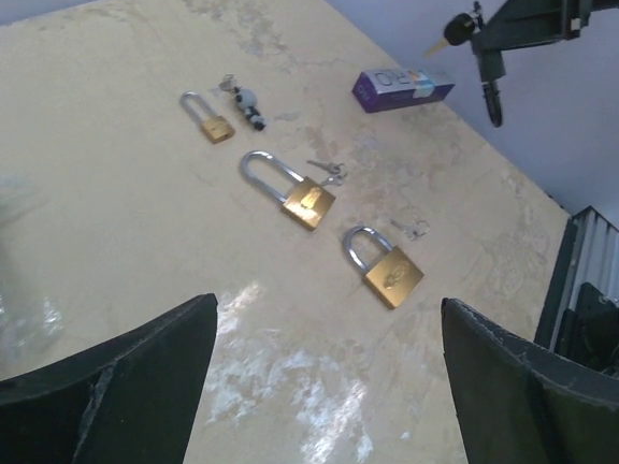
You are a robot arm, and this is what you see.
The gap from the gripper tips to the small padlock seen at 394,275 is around 13 inches.
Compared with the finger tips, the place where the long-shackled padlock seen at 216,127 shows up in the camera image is higher.
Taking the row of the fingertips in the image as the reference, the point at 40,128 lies above it.
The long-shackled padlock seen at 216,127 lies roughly 16 inches from the fingertips.
